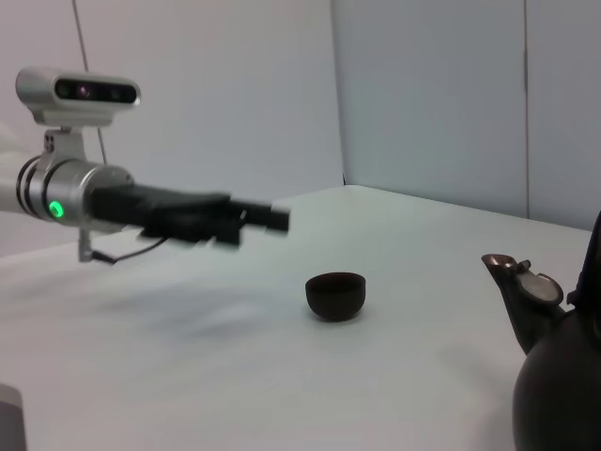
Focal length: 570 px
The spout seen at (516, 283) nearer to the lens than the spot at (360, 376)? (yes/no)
yes

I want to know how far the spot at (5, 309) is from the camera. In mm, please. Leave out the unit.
582

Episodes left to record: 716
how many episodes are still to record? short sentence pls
There are 716 episodes left to record.

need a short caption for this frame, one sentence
A robot arm with a camera on top reaches over a white table holding a small dark cup and a dark spouted pot.

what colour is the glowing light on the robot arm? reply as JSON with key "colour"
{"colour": "green"}

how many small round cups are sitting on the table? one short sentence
There is one small round cup on the table.

